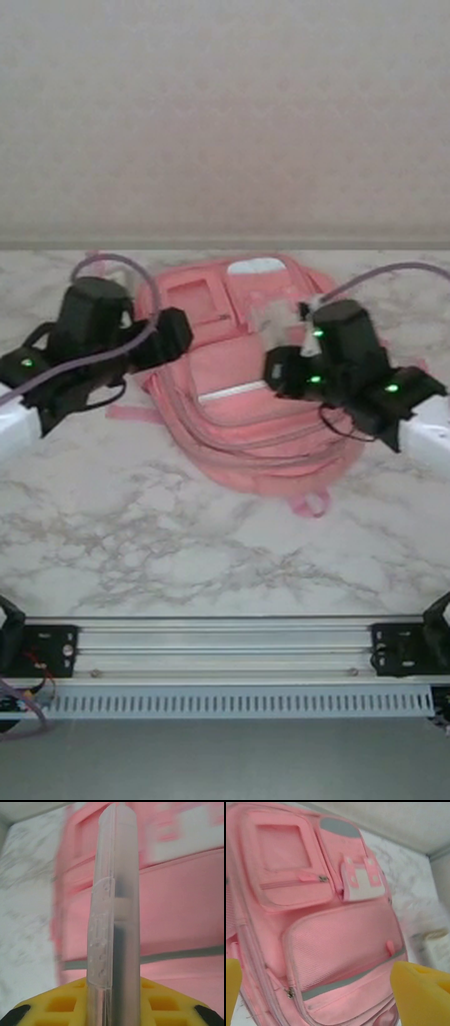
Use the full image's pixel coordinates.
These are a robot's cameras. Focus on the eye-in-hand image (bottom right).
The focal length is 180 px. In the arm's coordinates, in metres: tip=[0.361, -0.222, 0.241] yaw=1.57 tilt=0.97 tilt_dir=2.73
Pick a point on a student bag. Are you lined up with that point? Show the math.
Student bag: pixel (306, 909)
Where the gripper would land, going straight down: (255, 974)
Offset right in the image ≈ 0.053 m
Offset up in the image ≈ 0.085 m
Image right, in the arm's axes = (cos(yaw), sin(yaw)) = (cos(1.57), sin(1.57)) = (0.001, 1.000)
Image up, in the arm's axes = (-sin(yaw), cos(yaw)) = (-1.000, 0.001)
Move = offset right * image right + offset up * image up = 0.053 * (0.001, 1.000) + 0.085 * (-1.000, 0.001) = (-0.085, 0.053) m
Goal = tip + move = (0.361, -0.222) + (-0.085, 0.053) = (0.276, -0.169) m
Length of the move = sqrt((-0.085)^2 + 0.053^2) = 0.100 m
Lined up (within 0.02 m)? 0.100 >= 0.02, so no
